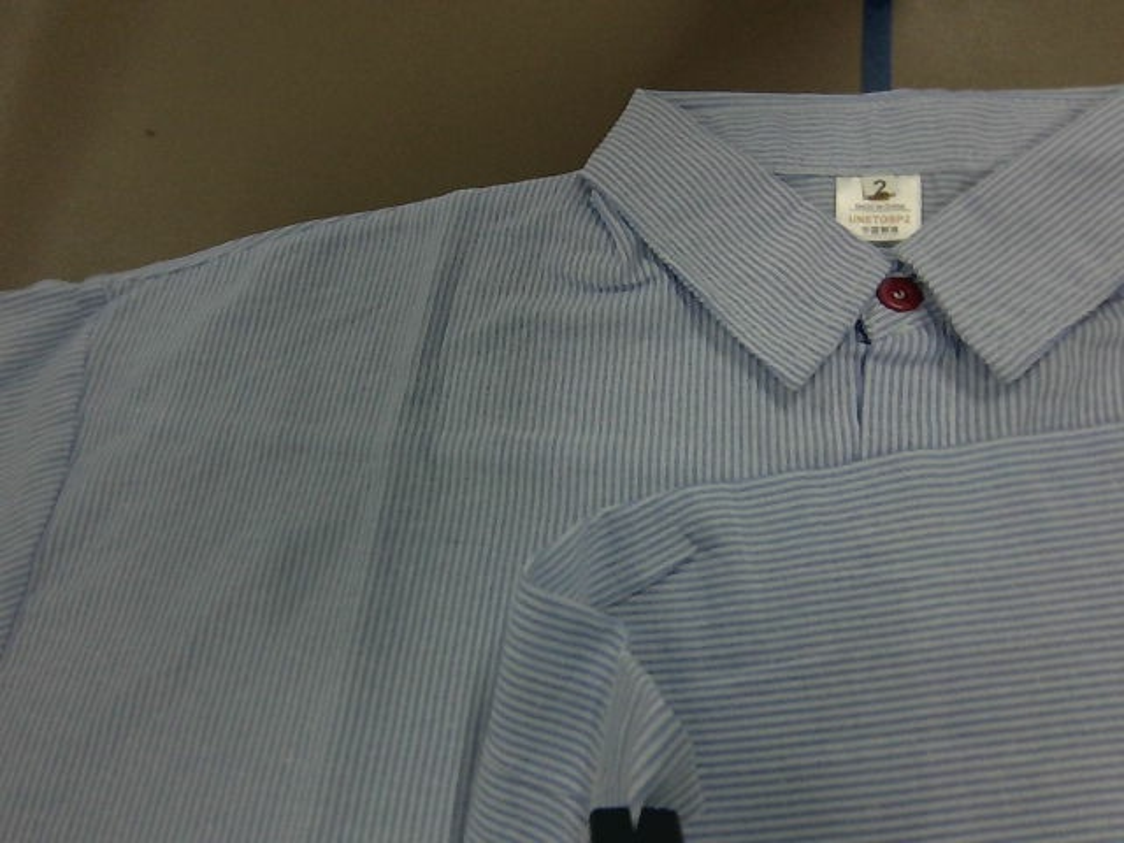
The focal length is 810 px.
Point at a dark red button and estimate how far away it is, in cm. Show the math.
Location: (900, 294)
Edge pixels: (877, 293), (921, 293)
Size in pixels = 921 - 877 = 44 px
Actual size ~ 1.3 cm
Depth = focal length * actual size / size in pixels = 810 * 1.3 / 44 = 23.9 cm
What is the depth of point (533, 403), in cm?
24.9
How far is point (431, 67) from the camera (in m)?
0.316
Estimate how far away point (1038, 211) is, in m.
0.242
